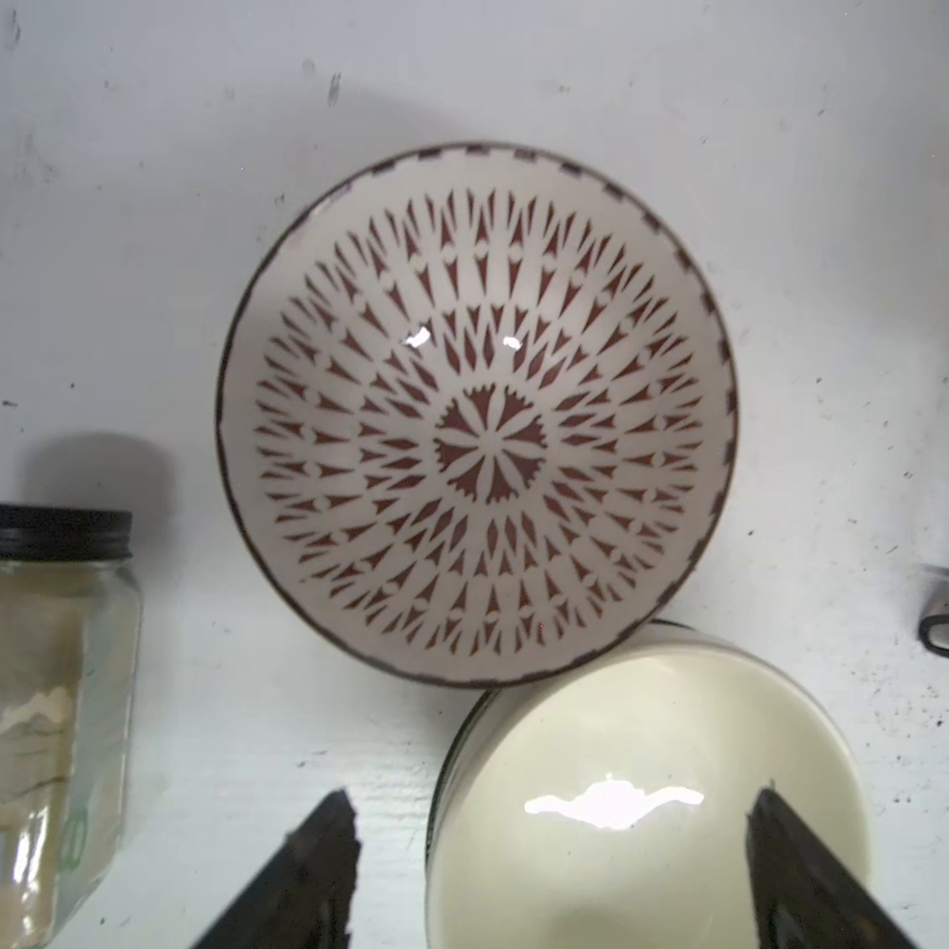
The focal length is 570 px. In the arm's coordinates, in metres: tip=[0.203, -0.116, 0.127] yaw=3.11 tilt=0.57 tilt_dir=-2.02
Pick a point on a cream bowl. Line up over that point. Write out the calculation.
Cream bowl: pixel (644, 873)
Going straight down, the gripper lands at: (497, 732)
Error right in the image ≈ 0.056 m
Error up in the image ≈ -0.060 m
Image right, in the arm's axes = (cos(yaw), sin(yaw)) = (cos(3.11), sin(3.11)) = (-1.000, 0.032)
Image up, in the arm's axes = (-sin(yaw), cos(yaw)) = (-0.032, -1.000)
Move = error right * image right + error up * image up = 0.056 * (-1.000, 0.032) + (-0.060) * (-0.032, -1.000) = (-0.054, 0.062) m
Target = tip + move = (0.203, -0.116) + (-0.054, 0.062) = (0.149, -0.054) m
Distance to move = sqrt((-0.054)^2 + 0.062^2) = 0.082 m
Lined up before the move (within 0.02 m)? 0.082 >= 0.02, so no
